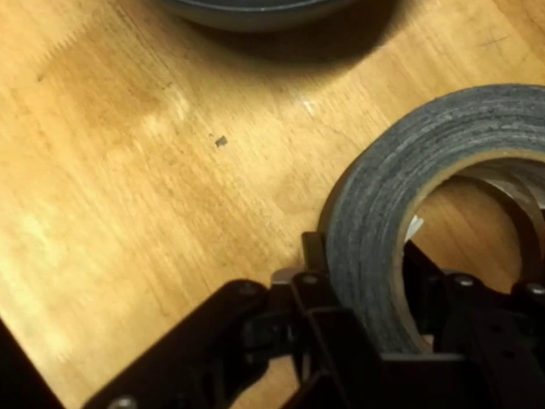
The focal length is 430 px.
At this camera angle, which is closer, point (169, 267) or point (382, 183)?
point (382, 183)

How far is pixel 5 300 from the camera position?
9.01 inches

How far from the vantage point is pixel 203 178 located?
220 mm

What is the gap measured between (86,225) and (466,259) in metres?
0.194

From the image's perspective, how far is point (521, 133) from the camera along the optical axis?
0.473 feet

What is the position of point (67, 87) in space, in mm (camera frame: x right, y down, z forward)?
(-108, -61, 226)

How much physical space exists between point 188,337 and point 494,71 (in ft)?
0.637

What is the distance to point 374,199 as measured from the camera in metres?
0.144

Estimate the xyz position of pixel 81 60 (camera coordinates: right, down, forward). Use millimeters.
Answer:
(-100, -76, 226)

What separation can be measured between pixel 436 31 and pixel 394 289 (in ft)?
0.461

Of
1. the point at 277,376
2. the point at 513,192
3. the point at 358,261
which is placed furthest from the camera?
the point at 277,376

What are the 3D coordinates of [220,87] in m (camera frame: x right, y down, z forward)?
(-0.027, -0.060, 0.219)

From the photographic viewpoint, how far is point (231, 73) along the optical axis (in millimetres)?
219

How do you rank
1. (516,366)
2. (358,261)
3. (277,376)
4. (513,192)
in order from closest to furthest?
(516,366), (358,261), (513,192), (277,376)

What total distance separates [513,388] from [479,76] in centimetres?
17.3

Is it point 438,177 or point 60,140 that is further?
point 60,140

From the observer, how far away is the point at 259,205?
0.714 ft

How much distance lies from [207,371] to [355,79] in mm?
165

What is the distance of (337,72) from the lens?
0.703 ft

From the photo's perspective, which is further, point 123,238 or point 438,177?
point 123,238

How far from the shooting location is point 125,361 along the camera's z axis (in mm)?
223

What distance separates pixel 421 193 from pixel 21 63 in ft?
0.704

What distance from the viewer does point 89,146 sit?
225 mm
